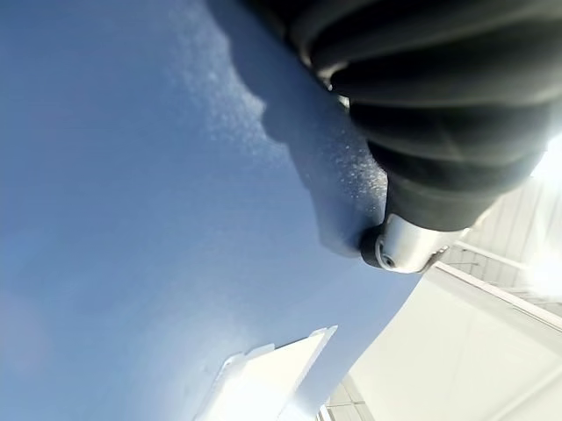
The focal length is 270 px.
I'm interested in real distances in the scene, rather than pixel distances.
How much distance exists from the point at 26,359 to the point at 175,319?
3.7 cm

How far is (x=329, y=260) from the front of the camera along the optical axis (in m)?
0.12

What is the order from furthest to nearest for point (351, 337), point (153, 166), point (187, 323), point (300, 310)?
point (351, 337) → point (300, 310) → point (187, 323) → point (153, 166)

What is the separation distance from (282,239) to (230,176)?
0.03 m

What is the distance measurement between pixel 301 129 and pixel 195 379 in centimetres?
9.9

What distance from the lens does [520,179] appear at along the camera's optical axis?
0.228ft

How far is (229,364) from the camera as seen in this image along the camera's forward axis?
116 millimetres

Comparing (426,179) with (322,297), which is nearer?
(426,179)

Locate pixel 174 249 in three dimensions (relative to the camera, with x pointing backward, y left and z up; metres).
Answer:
(-0.074, 0.030, -0.006)

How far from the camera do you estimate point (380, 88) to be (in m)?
0.06

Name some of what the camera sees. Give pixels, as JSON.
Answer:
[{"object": "blue cover", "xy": [132, 219]}]

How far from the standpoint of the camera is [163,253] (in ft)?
0.24

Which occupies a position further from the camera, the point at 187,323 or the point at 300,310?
the point at 300,310

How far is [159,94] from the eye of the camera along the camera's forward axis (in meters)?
0.06

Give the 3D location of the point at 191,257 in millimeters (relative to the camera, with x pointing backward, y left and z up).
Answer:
(-78, 27, -9)

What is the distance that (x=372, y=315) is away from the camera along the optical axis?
0.18 metres

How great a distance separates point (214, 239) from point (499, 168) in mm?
75

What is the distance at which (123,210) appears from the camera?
0.07 m
